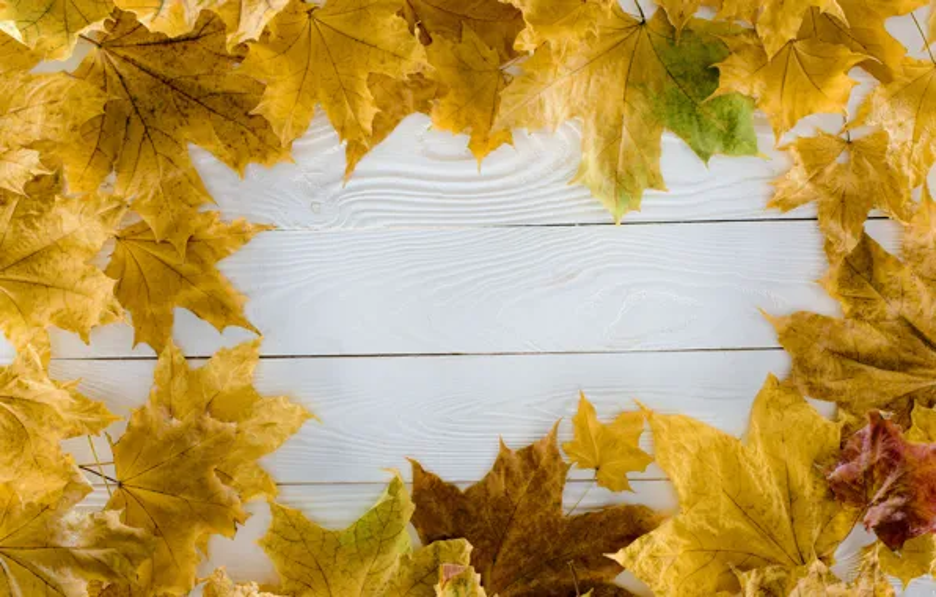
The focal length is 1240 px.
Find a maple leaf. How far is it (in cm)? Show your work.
Location: (632, 101)
Edge pixels: (503, 98), (751, 107)
Apparent size = sqrt((751 - 503)**2 + (107 - 98)**2) = 248 px
Physical size ~ 18.0 cm
Distance = focal length * physical size / apparent size = 1240 * 18.0 / 248 = 90.0 cm
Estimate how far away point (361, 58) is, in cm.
88.3
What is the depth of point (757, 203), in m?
0.95
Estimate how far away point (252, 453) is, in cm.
92.9
